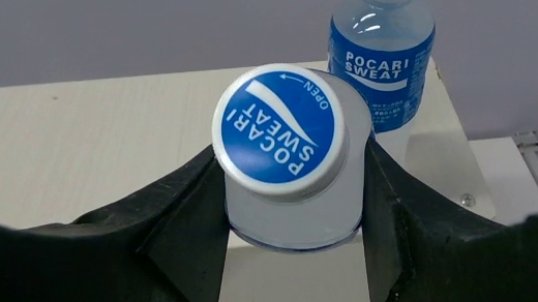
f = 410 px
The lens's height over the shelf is 12.2 inches.
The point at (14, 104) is 0.0 inches above the shelf.
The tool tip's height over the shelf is 7.3 inches.
